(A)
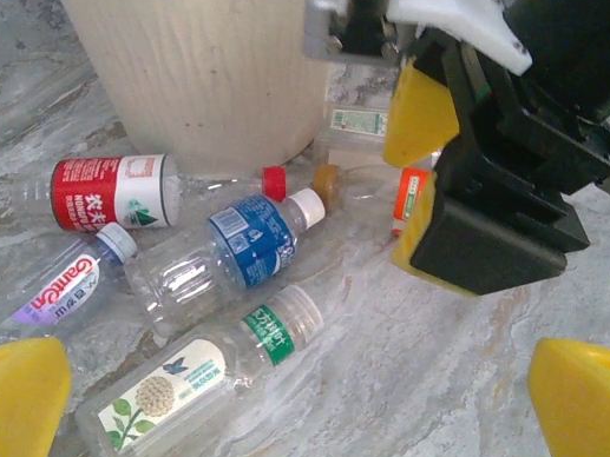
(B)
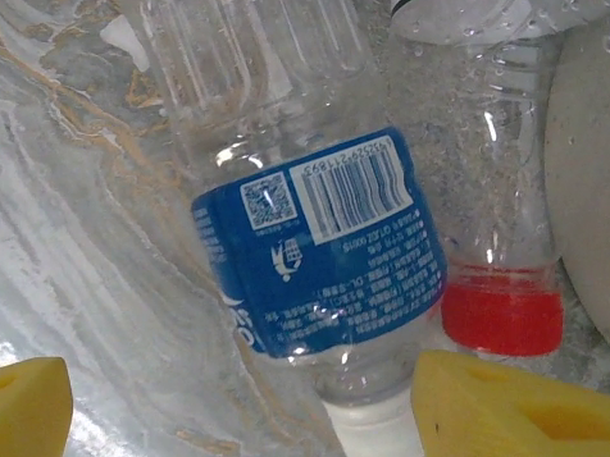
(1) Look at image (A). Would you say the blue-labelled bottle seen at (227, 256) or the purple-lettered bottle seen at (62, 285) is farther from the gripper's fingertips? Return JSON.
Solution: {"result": "purple-lettered bottle"}
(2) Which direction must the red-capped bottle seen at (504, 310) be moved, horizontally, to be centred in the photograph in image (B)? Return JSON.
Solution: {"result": "left"}
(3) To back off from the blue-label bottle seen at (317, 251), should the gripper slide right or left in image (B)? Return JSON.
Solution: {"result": "left"}
